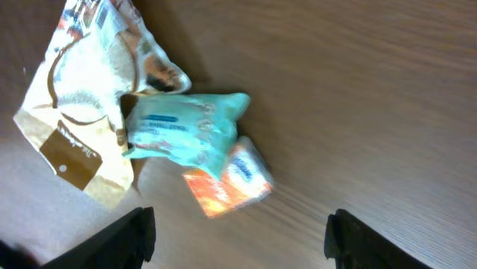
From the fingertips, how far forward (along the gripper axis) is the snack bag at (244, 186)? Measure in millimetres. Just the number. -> 111
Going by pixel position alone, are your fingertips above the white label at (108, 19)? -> no
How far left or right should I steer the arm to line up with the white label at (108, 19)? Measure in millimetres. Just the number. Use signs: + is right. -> -129
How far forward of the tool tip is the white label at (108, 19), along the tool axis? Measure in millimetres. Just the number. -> 191
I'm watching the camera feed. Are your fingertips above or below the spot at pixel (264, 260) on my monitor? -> above
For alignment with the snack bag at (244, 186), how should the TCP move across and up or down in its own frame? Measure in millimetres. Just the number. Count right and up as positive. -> +6, -65
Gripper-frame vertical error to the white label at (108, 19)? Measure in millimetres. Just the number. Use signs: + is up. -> +75
